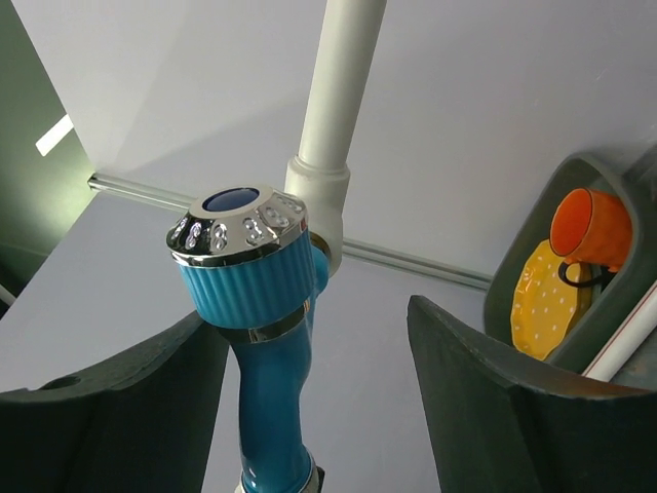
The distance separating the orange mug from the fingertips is 43.4 cm.
